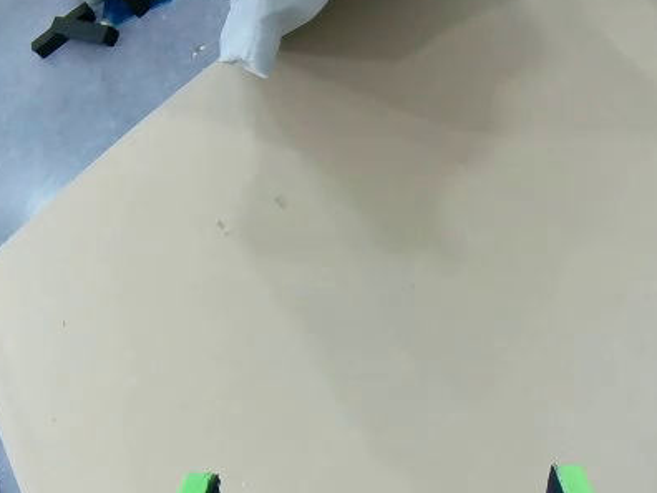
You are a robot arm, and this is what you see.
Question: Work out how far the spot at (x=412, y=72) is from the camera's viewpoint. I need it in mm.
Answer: 515

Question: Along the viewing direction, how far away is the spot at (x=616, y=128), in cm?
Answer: 44.2

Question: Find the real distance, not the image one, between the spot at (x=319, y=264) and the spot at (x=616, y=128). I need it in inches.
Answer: 10.5

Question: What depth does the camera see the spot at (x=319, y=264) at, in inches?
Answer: 19.0

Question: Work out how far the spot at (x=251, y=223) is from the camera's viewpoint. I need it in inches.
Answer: 20.2

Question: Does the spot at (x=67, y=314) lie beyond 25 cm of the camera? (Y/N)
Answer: Y

